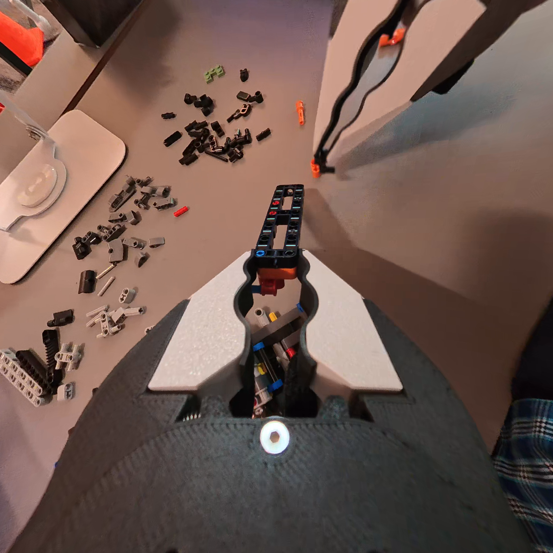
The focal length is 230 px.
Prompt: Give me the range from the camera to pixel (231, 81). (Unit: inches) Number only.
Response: 10.9

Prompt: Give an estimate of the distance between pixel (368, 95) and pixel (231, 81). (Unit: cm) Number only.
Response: 21.1

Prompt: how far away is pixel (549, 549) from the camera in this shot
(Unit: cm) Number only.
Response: 11.3

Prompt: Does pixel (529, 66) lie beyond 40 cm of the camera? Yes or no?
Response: No.

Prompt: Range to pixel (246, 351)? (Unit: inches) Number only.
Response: 2.8

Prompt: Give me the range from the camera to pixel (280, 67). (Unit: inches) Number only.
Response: 10.4

